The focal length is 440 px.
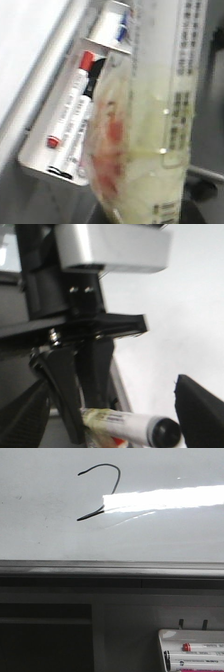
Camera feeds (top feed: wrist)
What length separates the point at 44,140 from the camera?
1.717 feet

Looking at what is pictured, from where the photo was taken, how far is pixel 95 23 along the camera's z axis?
680 mm

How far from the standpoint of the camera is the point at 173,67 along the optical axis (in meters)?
0.084

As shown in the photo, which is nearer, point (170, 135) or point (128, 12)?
point (170, 135)

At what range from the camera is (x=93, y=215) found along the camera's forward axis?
0.104 meters

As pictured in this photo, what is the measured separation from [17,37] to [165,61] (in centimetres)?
31.0

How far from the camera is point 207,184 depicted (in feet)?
3.981

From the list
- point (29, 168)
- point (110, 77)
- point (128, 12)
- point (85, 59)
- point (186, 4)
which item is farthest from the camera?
point (128, 12)

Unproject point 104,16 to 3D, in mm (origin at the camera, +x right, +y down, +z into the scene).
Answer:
(-11, -148, 690)

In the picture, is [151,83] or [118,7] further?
[118,7]

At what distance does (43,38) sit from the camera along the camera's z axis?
396 millimetres

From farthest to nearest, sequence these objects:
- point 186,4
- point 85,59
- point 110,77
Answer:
point 85,59
point 110,77
point 186,4

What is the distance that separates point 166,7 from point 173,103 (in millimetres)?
19

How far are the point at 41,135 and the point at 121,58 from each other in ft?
1.419

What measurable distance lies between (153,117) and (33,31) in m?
0.318

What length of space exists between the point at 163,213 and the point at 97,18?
2.025 ft

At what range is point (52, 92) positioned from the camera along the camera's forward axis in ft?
1.816

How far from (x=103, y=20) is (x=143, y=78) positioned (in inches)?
24.22

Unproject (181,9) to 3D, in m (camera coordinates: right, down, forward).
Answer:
(0.013, -0.019, 0.080)

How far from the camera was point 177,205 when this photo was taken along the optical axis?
0.311 feet

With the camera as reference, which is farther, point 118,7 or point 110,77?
point 118,7

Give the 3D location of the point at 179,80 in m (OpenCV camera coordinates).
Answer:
(0.013, -0.006, 0.085)

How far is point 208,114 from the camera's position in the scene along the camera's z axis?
4.376 ft
